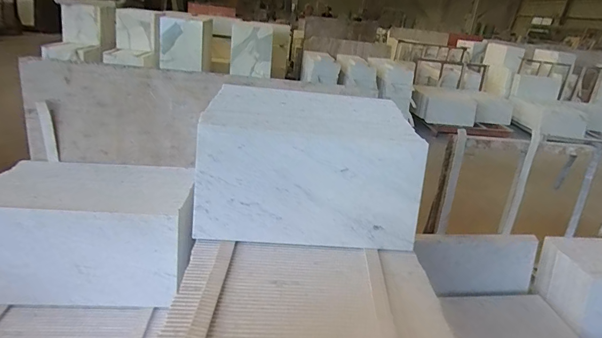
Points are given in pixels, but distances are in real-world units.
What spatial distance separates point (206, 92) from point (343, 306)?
81.5 centimetres

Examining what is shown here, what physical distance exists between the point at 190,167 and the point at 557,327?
153.4 cm

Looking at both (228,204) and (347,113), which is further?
(347,113)

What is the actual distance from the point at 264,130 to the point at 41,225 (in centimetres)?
68.8

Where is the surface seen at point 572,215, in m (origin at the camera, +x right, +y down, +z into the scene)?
(1.248, 0.212, 1.641)

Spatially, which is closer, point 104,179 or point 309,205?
point 309,205

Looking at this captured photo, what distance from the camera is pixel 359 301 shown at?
33.06 inches

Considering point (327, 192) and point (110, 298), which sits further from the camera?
point (110, 298)

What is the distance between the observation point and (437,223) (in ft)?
5.298

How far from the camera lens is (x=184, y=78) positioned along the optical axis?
3.841ft

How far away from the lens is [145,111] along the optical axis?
1.190 meters

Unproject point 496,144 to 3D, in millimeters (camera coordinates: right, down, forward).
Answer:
(790, -101, 1445)

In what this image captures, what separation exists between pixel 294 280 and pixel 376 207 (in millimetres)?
292

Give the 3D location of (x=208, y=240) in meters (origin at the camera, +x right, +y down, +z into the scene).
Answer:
(-0.243, 0.189, 0.942)

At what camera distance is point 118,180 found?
3.891ft

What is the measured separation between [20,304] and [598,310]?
2.109m

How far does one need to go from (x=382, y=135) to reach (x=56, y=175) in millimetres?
1020

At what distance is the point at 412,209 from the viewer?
973 mm

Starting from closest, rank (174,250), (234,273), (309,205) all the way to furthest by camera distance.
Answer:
(234,273) → (309,205) → (174,250)

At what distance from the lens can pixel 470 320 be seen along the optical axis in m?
1.512

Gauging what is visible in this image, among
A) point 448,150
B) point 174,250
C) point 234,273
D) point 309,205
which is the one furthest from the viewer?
point 448,150

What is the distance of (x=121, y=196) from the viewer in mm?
1185

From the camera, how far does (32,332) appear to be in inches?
38.84
